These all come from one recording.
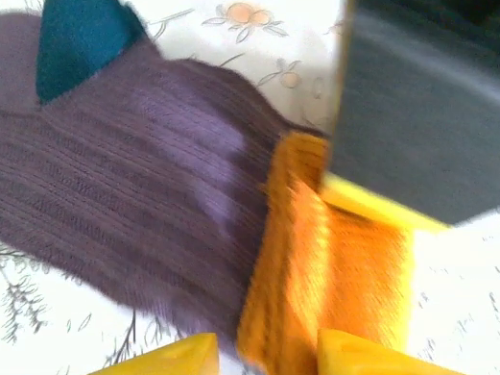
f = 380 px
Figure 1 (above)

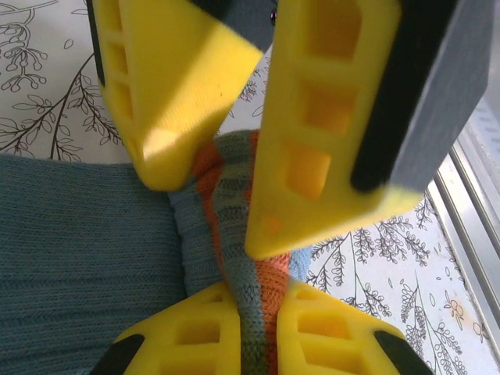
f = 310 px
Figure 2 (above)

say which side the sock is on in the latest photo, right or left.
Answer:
left
